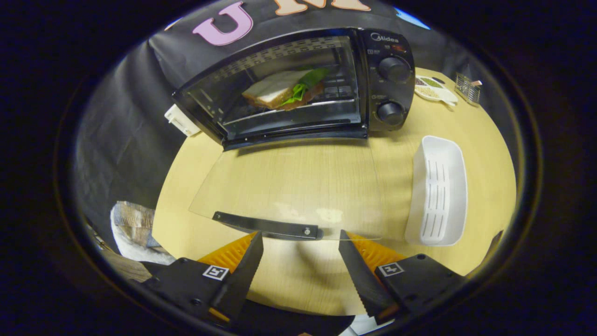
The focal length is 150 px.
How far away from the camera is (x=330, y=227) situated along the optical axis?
18.4 centimetres

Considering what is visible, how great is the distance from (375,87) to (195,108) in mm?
277

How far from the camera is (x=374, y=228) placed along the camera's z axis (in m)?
0.166

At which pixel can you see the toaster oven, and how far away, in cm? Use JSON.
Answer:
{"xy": [298, 88], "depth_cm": 17.7}

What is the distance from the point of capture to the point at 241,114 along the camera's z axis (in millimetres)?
292

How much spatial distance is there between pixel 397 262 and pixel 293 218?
0.157 meters

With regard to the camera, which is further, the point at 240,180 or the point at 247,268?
the point at 240,180

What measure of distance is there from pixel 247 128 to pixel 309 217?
0.712 ft

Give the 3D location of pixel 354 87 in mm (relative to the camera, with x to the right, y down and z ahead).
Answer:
(70, -136, 167)

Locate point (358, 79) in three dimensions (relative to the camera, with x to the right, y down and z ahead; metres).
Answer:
(0.065, -0.125, 0.135)

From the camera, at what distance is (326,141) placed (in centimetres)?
24.6

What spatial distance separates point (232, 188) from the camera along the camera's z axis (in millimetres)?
264

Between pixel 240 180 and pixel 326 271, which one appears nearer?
pixel 326 271

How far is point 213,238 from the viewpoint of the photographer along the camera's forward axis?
229mm

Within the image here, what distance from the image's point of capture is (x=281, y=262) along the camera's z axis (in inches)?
7.03

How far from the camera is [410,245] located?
0.452 feet

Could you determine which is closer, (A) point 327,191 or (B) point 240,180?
(A) point 327,191

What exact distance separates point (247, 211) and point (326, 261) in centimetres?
14.9
